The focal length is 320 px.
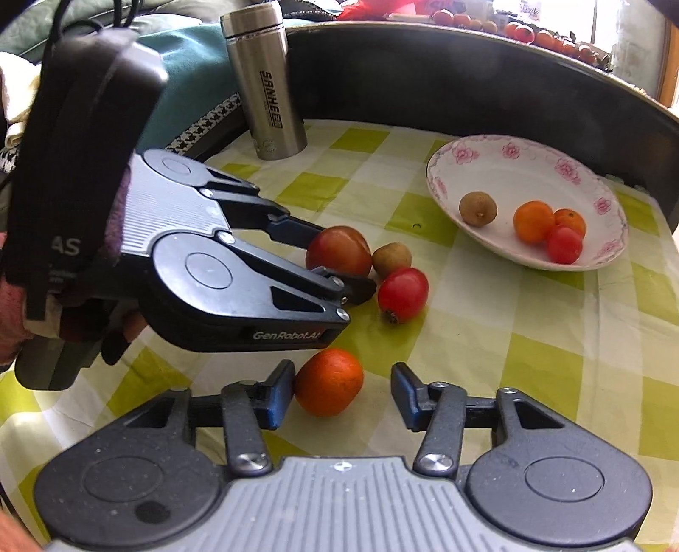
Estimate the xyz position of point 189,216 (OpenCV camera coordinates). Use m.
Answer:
(-0.063, -0.032, 0.117)

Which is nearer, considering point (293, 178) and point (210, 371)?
point (210, 371)

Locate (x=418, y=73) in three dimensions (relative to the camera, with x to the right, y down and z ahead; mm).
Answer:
(86, -251, 288)

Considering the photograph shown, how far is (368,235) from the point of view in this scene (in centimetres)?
24.6

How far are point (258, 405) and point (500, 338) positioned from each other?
5.94 inches

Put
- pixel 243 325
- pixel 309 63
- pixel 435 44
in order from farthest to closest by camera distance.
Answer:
pixel 309 63 → pixel 435 44 → pixel 243 325

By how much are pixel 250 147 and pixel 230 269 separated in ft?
1.098

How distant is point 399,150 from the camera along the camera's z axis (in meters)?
0.322

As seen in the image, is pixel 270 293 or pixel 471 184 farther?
pixel 471 184

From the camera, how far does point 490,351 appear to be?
0.571 ft

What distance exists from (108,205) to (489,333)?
0.651ft

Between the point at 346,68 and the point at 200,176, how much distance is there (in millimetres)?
279

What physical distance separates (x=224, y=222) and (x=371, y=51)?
303mm

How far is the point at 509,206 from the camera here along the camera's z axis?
23.8 cm

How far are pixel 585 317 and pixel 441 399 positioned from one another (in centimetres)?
16.4

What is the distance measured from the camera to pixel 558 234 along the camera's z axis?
0.587ft

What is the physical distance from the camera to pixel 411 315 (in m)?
0.184

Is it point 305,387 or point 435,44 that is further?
point 435,44

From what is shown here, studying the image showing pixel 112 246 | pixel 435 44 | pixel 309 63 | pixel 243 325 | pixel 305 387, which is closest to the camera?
pixel 112 246

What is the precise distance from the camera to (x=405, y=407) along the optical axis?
10.7 centimetres

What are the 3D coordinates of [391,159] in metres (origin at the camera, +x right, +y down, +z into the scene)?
(0.052, -0.143, 0.312)

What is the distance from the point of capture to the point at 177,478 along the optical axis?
0.046m

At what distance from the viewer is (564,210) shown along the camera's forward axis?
0.196m
